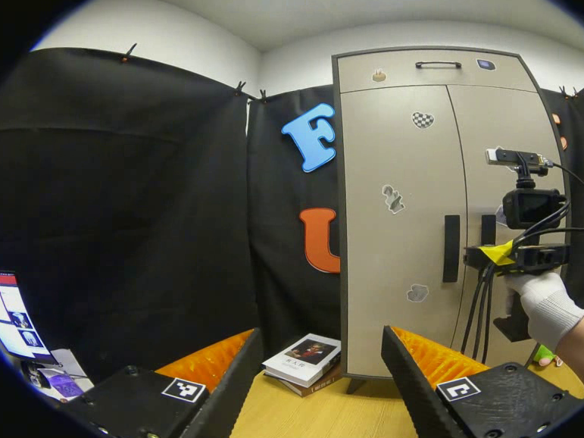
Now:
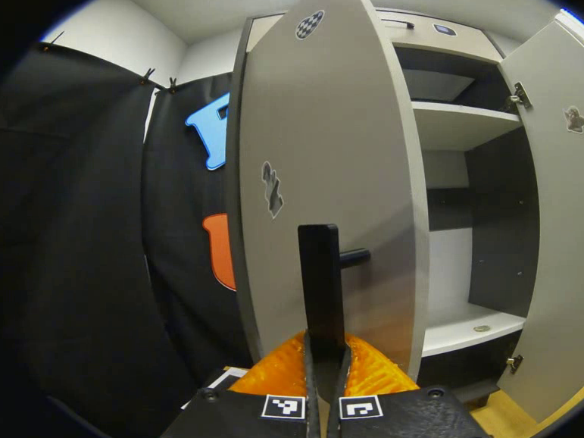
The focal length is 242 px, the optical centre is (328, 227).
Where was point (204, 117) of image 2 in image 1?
[298, 126]
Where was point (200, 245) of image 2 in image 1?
[296, 232]
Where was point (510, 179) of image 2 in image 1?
hidden
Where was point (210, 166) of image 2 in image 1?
[306, 169]
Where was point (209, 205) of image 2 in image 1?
[306, 201]
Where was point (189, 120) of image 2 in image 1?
[285, 129]
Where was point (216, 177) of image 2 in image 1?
[311, 179]
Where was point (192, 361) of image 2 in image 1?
[269, 329]
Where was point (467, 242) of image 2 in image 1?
hidden
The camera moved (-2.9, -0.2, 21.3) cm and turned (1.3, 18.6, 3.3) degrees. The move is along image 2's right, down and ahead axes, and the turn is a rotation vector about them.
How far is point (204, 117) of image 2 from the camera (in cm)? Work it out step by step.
In image 1: (298, 126)
Lens distortion: too large to triangulate
Depth ≈ 78.2 cm
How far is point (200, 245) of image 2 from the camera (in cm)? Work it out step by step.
In image 1: (296, 232)
Lens distortion: too large to triangulate
Depth ≈ 77.9 cm
